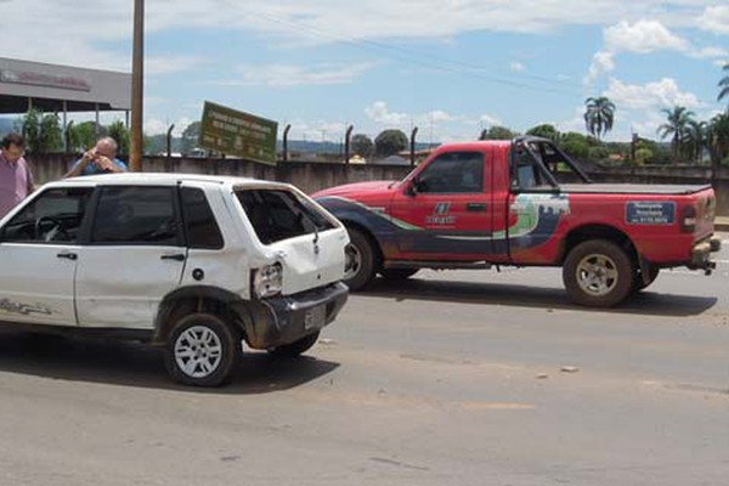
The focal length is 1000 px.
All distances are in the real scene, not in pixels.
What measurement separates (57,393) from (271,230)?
1.89 meters

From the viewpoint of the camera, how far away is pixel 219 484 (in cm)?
507

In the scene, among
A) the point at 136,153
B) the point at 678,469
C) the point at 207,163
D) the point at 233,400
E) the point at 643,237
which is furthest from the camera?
the point at 207,163

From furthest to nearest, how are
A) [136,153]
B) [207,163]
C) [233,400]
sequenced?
[207,163], [136,153], [233,400]

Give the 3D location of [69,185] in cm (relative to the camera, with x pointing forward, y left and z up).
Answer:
(755, 222, 43)

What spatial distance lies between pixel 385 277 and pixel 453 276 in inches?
46.4

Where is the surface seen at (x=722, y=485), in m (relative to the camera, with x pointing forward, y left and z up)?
(5.13, -1.83, -1.24)

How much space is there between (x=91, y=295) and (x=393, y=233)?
5.20 m

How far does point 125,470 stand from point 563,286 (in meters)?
8.40

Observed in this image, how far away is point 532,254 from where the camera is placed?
11.2 m

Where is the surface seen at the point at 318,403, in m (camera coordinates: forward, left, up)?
(6.75, 0.31, -1.08)

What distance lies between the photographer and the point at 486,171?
11.5m

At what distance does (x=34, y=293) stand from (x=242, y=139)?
840 inches

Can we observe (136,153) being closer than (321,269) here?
No

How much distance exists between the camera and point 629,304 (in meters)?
11.2

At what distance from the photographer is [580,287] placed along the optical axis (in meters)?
11.0

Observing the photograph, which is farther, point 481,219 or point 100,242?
point 481,219

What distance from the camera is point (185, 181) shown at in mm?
7238

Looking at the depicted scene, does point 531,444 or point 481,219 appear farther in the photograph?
point 481,219

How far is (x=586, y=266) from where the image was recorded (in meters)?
11.0

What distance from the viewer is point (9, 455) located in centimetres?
550

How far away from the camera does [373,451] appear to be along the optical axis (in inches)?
223

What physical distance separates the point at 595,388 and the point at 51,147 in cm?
4444
